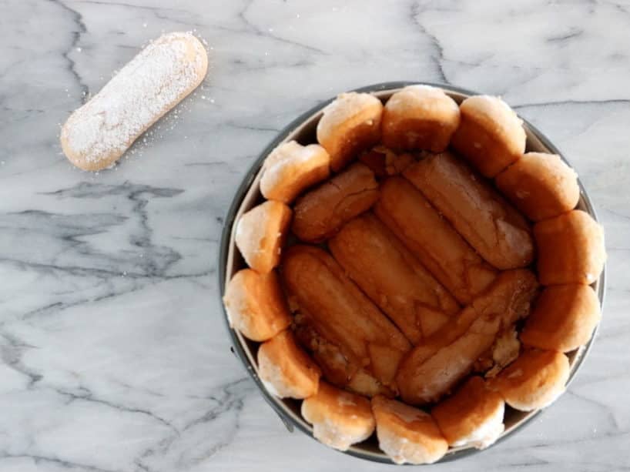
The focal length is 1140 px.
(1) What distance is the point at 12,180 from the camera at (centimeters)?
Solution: 65.1 centimeters
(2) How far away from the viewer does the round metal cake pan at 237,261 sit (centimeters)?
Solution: 56.2 centimeters
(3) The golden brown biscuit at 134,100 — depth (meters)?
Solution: 0.625 meters
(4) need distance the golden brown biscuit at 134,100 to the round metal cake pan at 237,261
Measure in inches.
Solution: 5.0 inches
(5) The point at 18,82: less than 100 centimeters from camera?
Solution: Yes
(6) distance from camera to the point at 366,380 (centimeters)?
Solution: 57.8 centimeters
